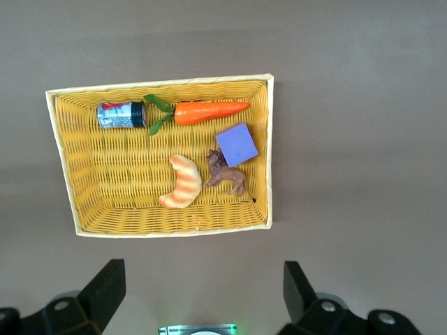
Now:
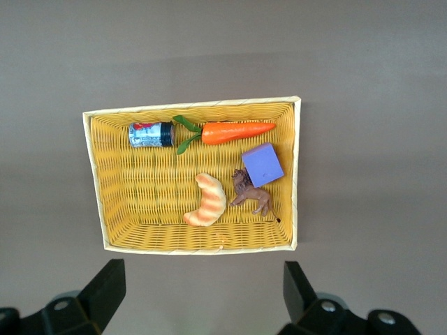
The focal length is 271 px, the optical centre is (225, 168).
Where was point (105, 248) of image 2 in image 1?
[78, 233]
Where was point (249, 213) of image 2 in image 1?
[225, 194]
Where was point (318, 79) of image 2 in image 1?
[291, 58]
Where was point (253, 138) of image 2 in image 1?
[227, 118]
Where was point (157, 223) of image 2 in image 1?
[131, 207]
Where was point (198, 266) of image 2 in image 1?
[174, 248]
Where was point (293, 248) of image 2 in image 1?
[268, 227]
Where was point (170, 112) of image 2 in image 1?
[140, 90]
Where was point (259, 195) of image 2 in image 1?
[234, 175]
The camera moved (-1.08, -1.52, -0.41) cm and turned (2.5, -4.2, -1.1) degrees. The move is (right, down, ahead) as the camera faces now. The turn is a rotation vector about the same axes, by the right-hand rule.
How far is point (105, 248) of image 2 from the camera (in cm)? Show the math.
In image 1: (78, 233)
Lens distortion: small
Without the rotation = (78, 233) rotated by (-2.5, 4.2, 1.1) degrees = (100, 240)
Disparity in y = 240 - 248 = -8 px, too small to triangulate
Estimated depth ≈ 55.5 cm
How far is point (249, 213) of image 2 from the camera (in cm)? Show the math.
In image 1: (225, 194)
Lens distortion: small
Without the rotation = (225, 194) rotated by (-2.5, 4.2, 1.1) degrees = (244, 206)
Disparity in y = 206 - 213 = -7 px, too small to triangulate
Estimated depth ≈ 57.3 cm
